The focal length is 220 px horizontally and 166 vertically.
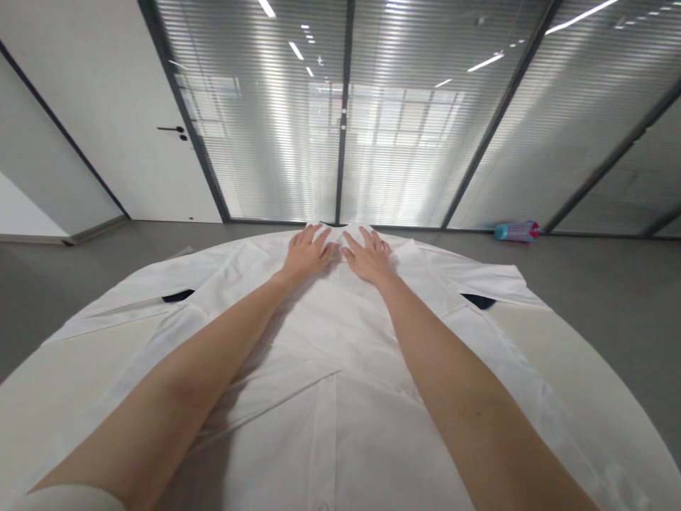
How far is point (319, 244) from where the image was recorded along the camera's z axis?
44.7 cm

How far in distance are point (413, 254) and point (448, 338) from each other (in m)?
0.27

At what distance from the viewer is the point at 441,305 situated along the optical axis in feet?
1.27

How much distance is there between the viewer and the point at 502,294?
43.3cm

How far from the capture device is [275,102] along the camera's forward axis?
114.83 inches

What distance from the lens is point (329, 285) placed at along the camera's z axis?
431 mm

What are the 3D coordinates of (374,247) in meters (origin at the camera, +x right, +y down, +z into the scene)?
(0.071, -0.021, 0.469)

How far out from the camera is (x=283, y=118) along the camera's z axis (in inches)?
123.74

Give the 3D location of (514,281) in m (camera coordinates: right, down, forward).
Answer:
(0.363, 0.071, 0.467)

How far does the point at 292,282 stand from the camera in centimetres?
38.2

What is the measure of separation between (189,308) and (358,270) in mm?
293

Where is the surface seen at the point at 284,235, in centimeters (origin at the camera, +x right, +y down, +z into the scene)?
(-14.9, -7.2, 60.2)

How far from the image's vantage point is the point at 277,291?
0.35 m

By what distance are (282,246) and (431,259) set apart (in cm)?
35.2

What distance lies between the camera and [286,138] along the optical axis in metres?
3.32
